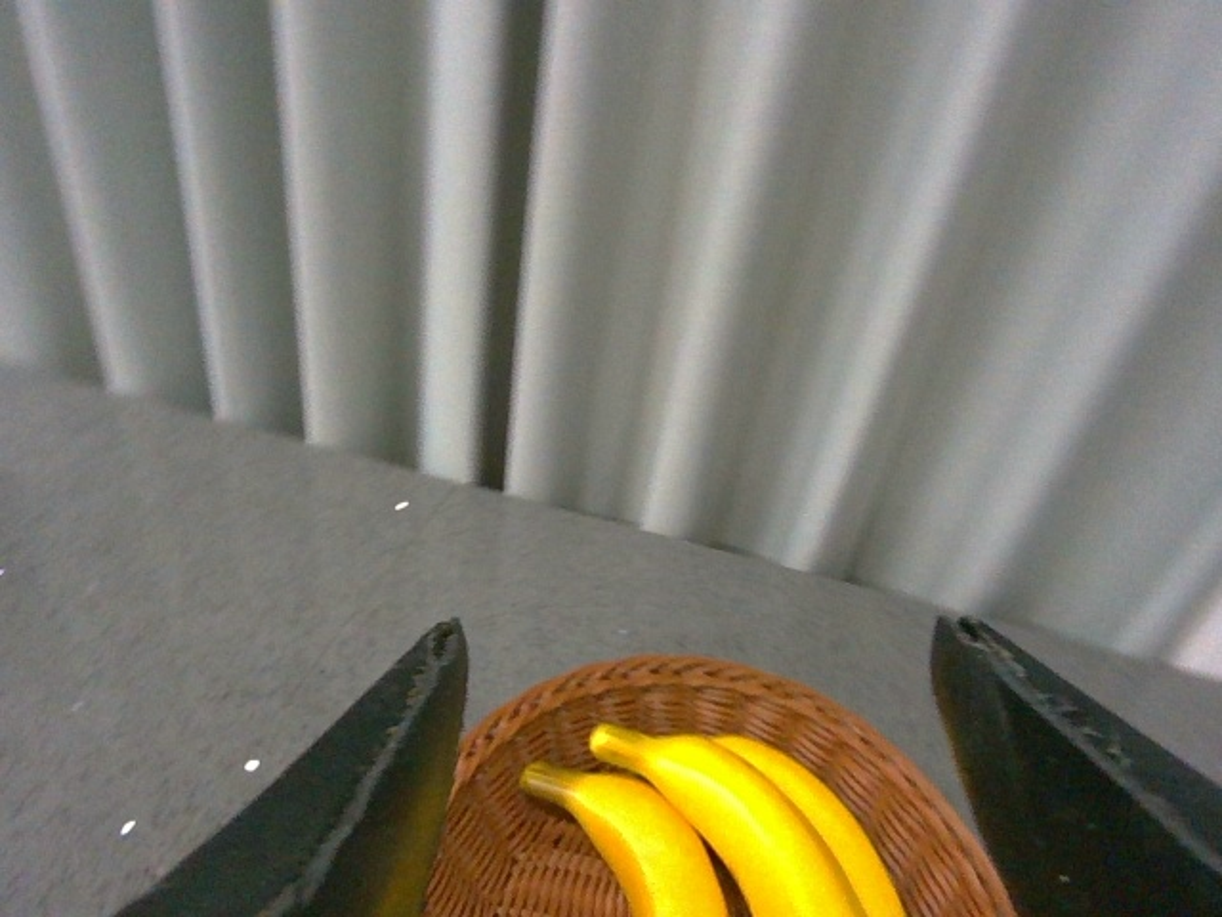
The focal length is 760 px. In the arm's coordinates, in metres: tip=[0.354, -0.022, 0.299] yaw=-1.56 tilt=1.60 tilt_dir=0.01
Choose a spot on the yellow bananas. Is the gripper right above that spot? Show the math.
Yellow bananas: pixel (736, 824)
Spot straight below the gripper: below the picture
Offset right in the picture: about 0.071 m
Offset up in the picture: about 0.138 m
Picture right, in the arm's axes = (cos(yaw), sin(yaw)) = (cos(-1.56), sin(-1.56)) = (0.011, -1.000)
Picture up, in the arm's axes = (-sin(yaw), cos(yaw)) = (1.000, 0.011)
Move = offset right * picture right + offset up * picture up = 0.071 * (0.011, -1.000) + 0.138 * (1.000, 0.011) = (0.139, -0.069) m
Goal = tip + move = (0.354, -0.022) + (0.139, -0.069) = (0.493, -0.091) m
Distance to move = sqrt(0.139^2 + (-0.069)^2) = 0.155 m
Lined up (within 0.02 m)? 0.155 >= 0.02, so no
